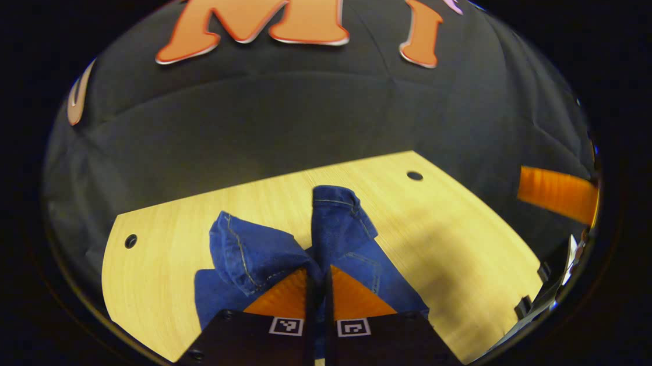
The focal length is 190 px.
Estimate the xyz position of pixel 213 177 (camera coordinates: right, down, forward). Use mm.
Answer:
(-279, -18, 403)

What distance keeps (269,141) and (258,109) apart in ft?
0.30

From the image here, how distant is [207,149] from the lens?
0.34 m

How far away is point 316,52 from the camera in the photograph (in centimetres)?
28.0

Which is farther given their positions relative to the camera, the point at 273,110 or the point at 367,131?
the point at 367,131

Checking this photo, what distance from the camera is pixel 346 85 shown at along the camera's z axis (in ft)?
1.21

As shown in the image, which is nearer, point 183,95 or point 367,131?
point 183,95

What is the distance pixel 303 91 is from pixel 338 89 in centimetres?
8.3

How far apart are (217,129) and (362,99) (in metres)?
0.34

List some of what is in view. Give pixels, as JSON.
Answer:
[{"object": "desk", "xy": [449, 239]}, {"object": "jeans", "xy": [274, 256]}]

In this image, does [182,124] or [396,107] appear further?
[396,107]

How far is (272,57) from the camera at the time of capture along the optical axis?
10.11 inches

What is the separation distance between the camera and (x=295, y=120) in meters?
0.39

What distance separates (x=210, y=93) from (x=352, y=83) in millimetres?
304

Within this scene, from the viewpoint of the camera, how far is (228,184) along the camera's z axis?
44.0 cm

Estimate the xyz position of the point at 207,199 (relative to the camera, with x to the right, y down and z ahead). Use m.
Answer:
(-0.323, 0.048, 0.435)

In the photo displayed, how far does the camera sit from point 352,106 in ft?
1.39

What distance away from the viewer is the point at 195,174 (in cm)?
37.1
